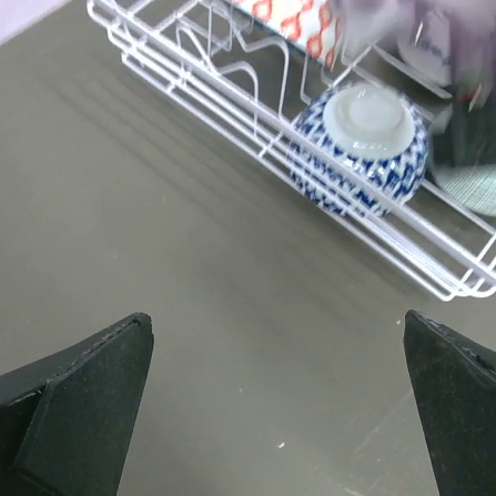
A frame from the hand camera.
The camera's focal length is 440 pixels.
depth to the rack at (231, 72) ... 42.8 centimetres
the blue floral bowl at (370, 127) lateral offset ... right: 6.7 centimetres
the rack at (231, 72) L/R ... left
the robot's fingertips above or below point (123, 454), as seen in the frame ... above
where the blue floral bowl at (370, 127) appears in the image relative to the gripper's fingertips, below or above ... above
